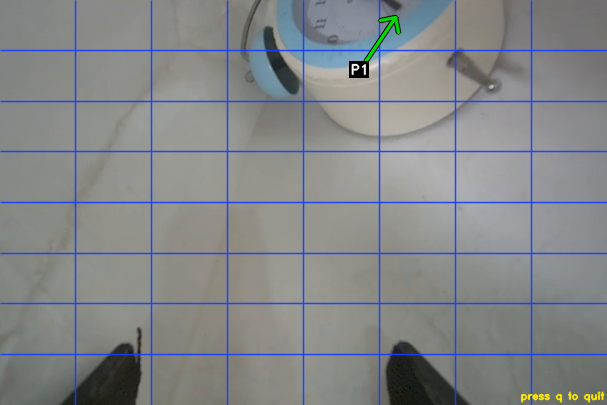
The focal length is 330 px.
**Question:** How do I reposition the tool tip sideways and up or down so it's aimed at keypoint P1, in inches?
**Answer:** Right 1.8 inches and up 3.2 inches

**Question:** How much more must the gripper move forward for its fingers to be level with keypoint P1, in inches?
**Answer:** 2.8 inches

